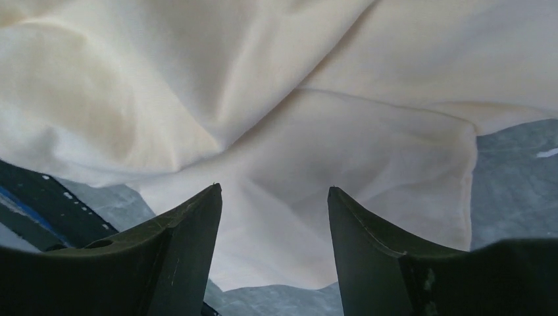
Measured only along the gripper's pointing direction, how far away from the fingertips is the cloth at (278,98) (cm)? Round it.
approximately 2 centimeters
